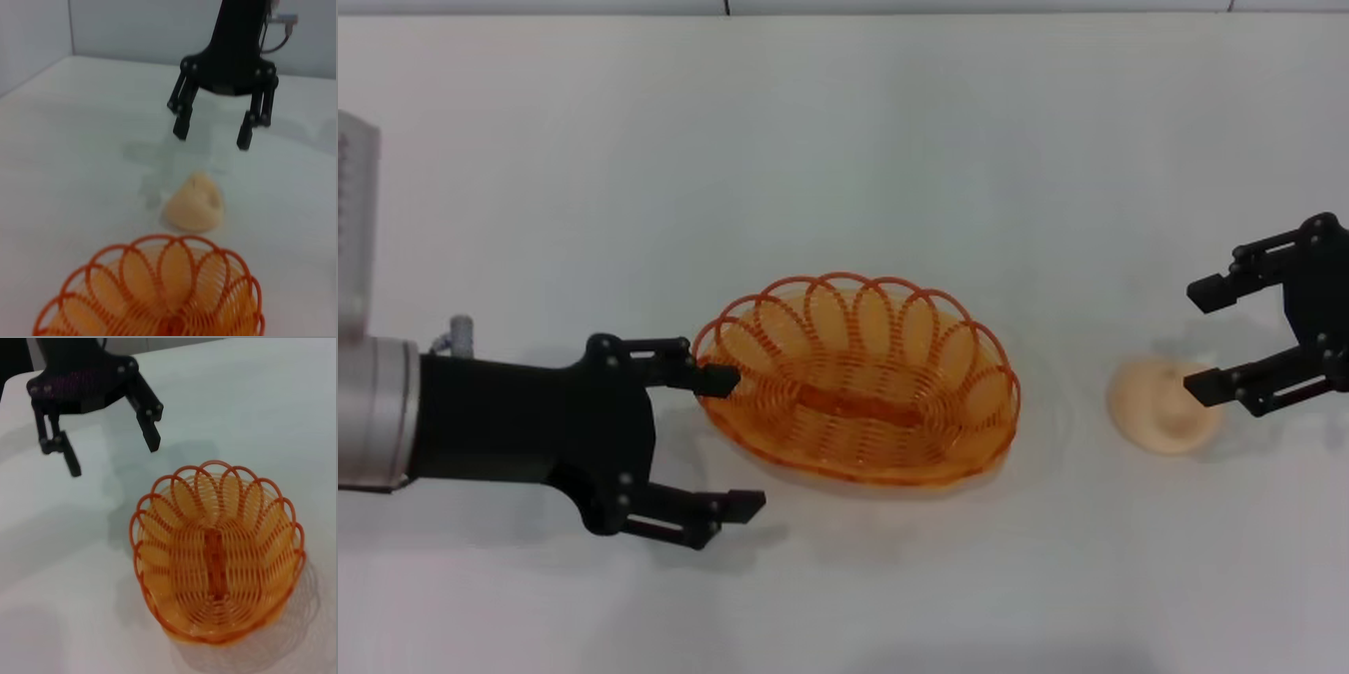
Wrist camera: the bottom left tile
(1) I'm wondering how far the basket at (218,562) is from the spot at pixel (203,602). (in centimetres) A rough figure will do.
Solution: 4 cm
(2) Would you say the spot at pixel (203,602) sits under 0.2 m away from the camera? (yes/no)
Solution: No
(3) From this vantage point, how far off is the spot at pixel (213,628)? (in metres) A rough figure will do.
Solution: 0.31 m
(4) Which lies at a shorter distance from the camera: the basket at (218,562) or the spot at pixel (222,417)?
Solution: The basket at (218,562)
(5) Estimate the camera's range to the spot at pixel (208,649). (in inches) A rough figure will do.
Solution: 13 in
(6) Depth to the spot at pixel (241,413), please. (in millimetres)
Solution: 575 mm
